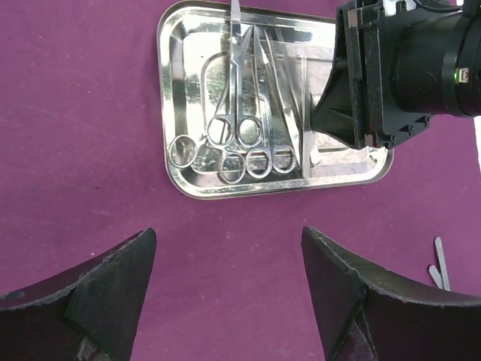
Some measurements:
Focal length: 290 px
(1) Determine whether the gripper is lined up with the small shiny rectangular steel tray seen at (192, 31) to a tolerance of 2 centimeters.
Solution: no
